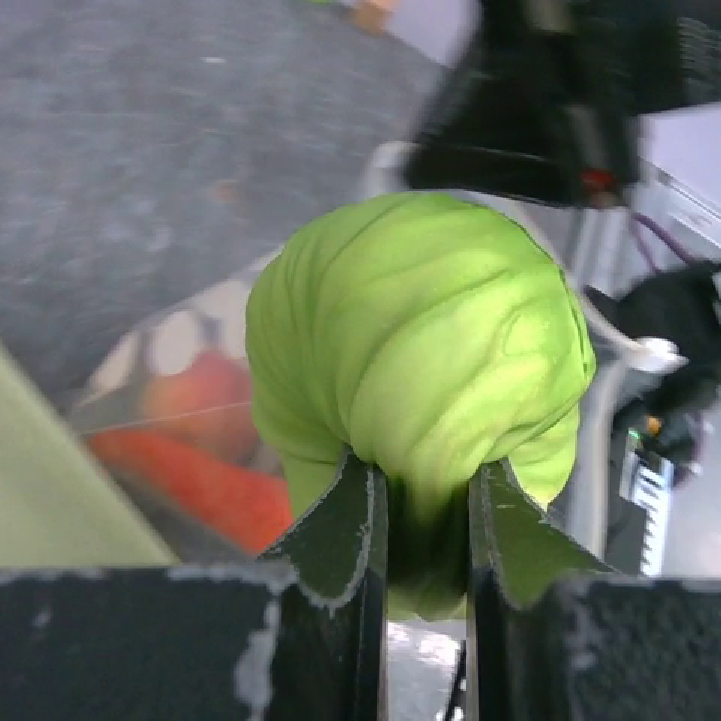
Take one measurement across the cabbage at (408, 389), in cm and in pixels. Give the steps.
Actual size ≈ 7.8 cm
Opposite edges: (292, 502), (546, 256)
Apparent size = √((546 - 292)² + (502 - 256)²) = 354 px
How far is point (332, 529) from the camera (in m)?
0.088
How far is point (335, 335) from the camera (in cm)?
11.7
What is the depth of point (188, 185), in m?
0.444
